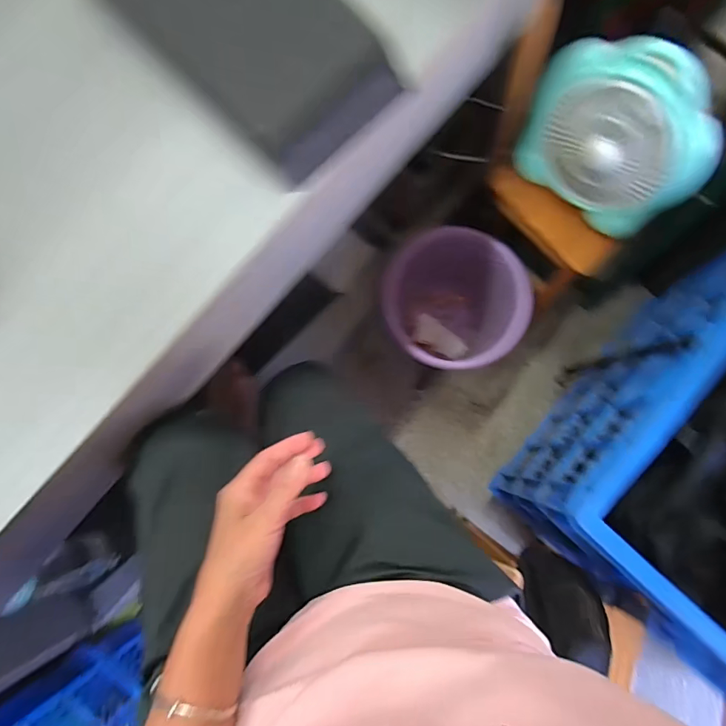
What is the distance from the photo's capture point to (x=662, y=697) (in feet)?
1.879

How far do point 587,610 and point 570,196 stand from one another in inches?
24.67

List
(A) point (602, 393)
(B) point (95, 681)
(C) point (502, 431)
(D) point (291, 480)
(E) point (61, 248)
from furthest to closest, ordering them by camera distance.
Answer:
(C) point (502, 431), (A) point (602, 393), (B) point (95, 681), (E) point (61, 248), (D) point (291, 480)

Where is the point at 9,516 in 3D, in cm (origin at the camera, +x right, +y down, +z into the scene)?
(-29.3, 13.2, 40.6)

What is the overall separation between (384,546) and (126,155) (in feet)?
1.470

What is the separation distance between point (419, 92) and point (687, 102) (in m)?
0.341

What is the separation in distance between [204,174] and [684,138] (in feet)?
1.879

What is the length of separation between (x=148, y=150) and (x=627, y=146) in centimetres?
58.0

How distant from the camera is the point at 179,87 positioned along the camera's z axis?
47.1 centimetres

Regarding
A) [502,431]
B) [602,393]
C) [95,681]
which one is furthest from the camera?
[502,431]

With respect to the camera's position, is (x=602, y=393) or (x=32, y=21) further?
(x=602, y=393)

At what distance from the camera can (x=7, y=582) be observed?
460 mm

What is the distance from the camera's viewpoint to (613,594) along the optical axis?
2.135 ft

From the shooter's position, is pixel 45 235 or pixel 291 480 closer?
pixel 291 480

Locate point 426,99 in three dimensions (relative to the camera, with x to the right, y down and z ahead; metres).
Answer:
(0.071, -0.273, 0.508)

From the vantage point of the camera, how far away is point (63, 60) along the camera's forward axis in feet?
1.511

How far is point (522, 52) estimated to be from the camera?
23.04 inches

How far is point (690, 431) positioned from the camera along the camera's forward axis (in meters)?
0.531

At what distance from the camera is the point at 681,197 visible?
25.12 inches

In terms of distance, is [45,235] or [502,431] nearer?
[45,235]

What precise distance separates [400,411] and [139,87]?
821 millimetres

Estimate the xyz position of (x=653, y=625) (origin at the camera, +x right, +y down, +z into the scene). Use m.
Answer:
(0.425, 0.383, 0.605)

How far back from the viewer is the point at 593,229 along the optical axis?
28.78 inches
